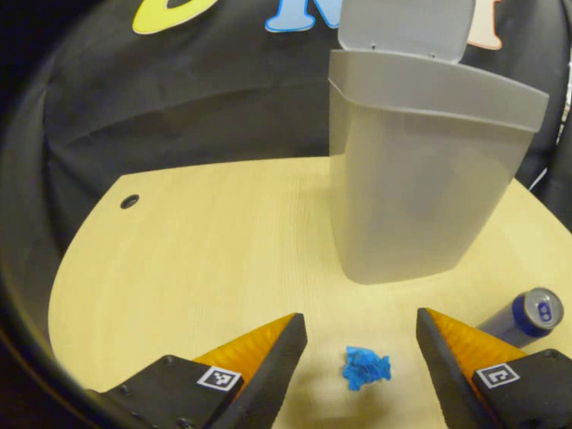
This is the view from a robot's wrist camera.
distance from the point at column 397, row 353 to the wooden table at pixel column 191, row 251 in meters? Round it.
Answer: Just about 0.43 m.
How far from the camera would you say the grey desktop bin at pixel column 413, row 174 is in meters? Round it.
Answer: Estimated at 0.21 m.
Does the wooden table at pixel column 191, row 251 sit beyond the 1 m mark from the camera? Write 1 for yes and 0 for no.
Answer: 0
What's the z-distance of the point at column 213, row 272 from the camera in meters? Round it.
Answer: Looks like 0.43 m.
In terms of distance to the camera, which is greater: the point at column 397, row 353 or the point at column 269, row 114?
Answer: The point at column 269, row 114 is further.
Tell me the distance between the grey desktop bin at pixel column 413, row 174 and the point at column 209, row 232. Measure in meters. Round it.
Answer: approx 0.45 m
